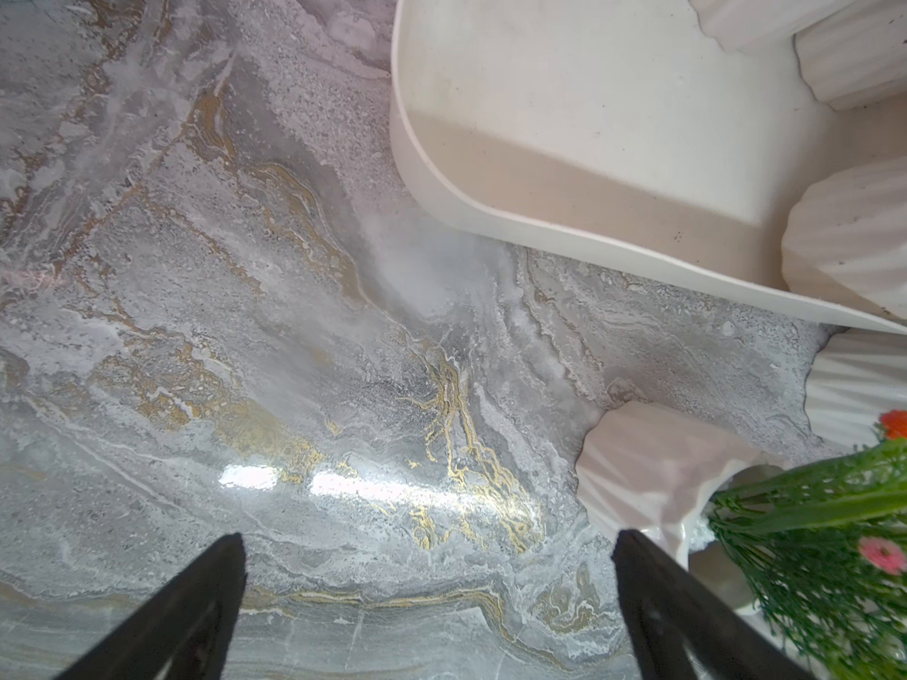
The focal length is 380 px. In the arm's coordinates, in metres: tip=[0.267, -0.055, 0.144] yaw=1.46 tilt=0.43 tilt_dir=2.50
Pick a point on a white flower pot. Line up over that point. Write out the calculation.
White flower pot: at (884, 48)
Going straight down, the gripper lands at: (380, 402)
Error right in the image ≈ 0.288 m
Error up in the image ≈ 0.191 m
Image right, in the arm's axes = (cos(yaw), sin(yaw)) = (cos(1.46), sin(1.46)) = (0.111, 0.994)
Image up, in the arm's axes = (-sin(yaw), cos(yaw)) = (-0.994, 0.111)
Move = error right × image right + error up × image up = 0.288 × (0.111, 0.994) + 0.191 × (-0.994, 0.111) = (-0.158, 0.307) m
New position = tip + move = (0.267, -0.055) + (-0.158, 0.307) = (0.109, 0.252) m
Length of the move = √((-0.158)² + 0.307²) = 0.345 m
Lined up before moving (within 0.02 m)? 0.345 ≥ 0.02, so no
